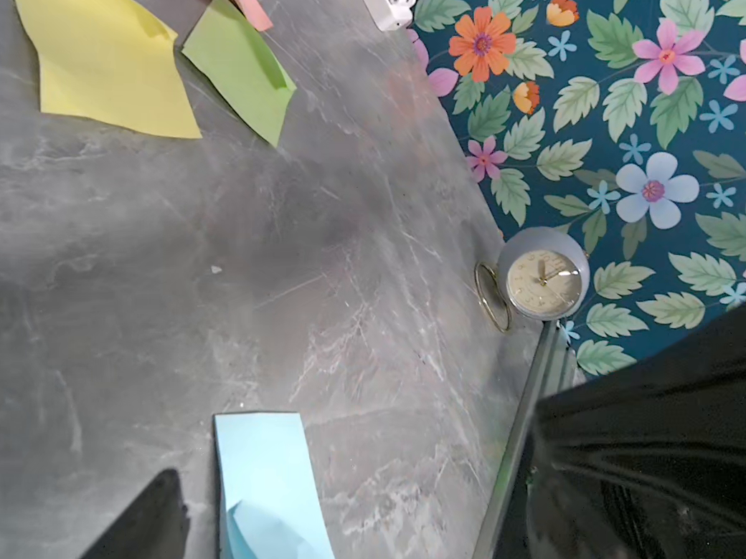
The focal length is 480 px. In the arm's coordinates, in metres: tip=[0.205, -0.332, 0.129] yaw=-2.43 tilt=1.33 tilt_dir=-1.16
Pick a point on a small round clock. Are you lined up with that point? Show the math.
Small round clock: at (540, 276)
Spot straight below the gripper: (85, 557)
Offset right in the picture ≈ 0.335 m
Offset up in the picture ≈ 0.247 m
Picture right, in the arm's axes = (cos(yaw), sin(yaw)) = (cos(-2.43), sin(-2.43)) = (-0.757, -0.653)
Picture up, in the arm's axes = (-sin(yaw), cos(yaw)) = (0.653, -0.757)
Move = offset right · picture right + offset up · picture up = 0.335 · (-0.757, -0.653) + 0.247 · (0.653, -0.757) = (-0.092, -0.406) m
Target = tip + move = (0.205, -0.332) + (-0.092, -0.406) = (0.113, -0.738) m
Distance to move = √((-0.092)² + (-0.406)²) = 0.416 m
Lined up (within 0.02 m)? 0.416 ≥ 0.02, so no
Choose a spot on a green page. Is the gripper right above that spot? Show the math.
Green page: at (224, 46)
Spot straight below the gripper: (85, 557)
Offset right in the picture ≈ -0.014 m, after correcting for the viewing angle (in raw pixels, the point is right of the landing spot)
Offset up in the picture ≈ 0.247 m
Picture right, in the arm's axes = (cos(yaw), sin(yaw)) = (cos(-2.43), sin(-2.43)) = (-0.757, -0.653)
Picture up, in the arm's axes = (-sin(yaw), cos(yaw)) = (0.653, -0.757)
Move = offset right · picture right + offset up · picture up = -0.014 · (-0.757, -0.653) + 0.247 · (0.653, -0.757) = (0.172, -0.178) m
Target = tip + move = (0.205, -0.332) + (0.172, -0.178) = (0.377, -0.510) m
Distance to move = √(0.172² + (-0.178)²) = 0.248 m
Lined up (within 0.02 m)? 0.248 ≥ 0.02, so no
